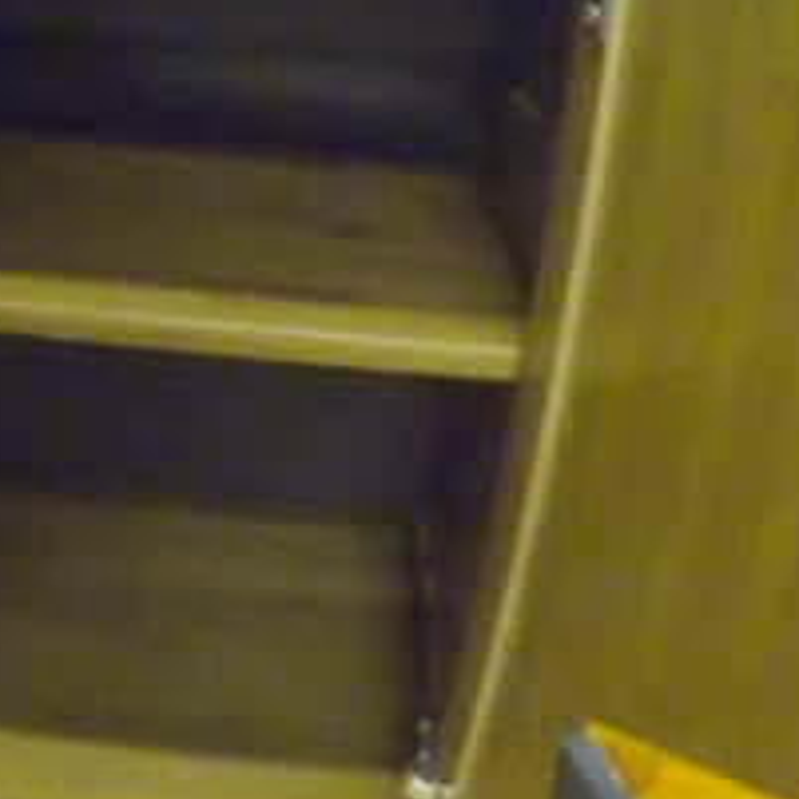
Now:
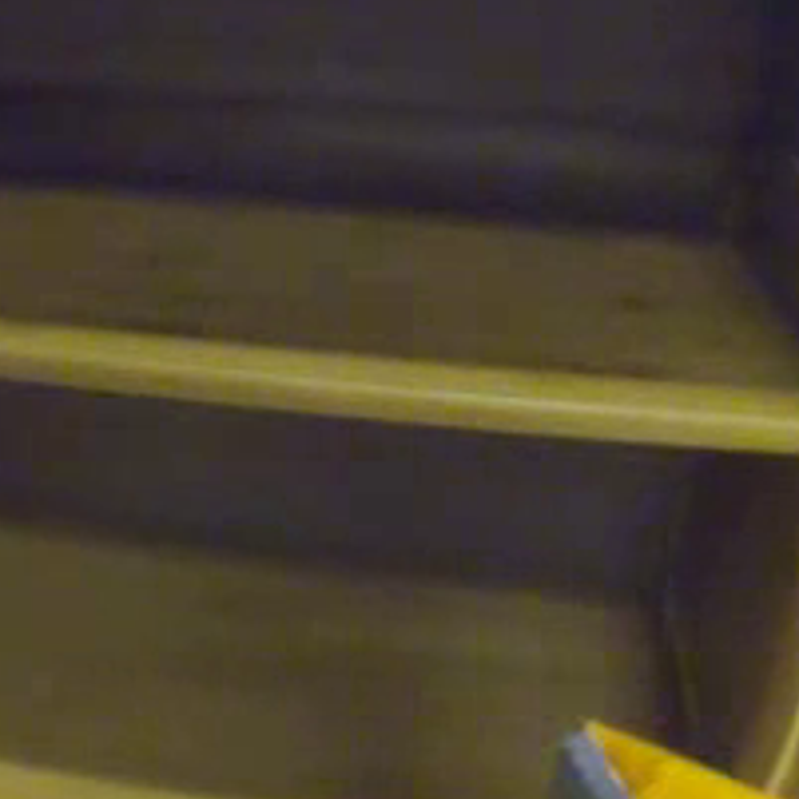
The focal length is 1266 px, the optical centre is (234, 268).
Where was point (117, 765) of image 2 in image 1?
out of view
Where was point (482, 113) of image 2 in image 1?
[221, 50]
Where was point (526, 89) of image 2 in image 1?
[265, 27]
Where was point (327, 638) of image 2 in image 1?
[75, 569]
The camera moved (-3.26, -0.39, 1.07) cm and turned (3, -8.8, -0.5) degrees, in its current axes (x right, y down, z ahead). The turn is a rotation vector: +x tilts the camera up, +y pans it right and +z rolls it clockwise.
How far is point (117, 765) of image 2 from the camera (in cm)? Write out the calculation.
In image 1: out of view, so can't triangulate
Depth: about 48.6 cm
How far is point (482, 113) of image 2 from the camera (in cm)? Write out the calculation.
In image 1: (221, 50)
Lens distortion: too large to triangulate
Depth: about 62.1 cm
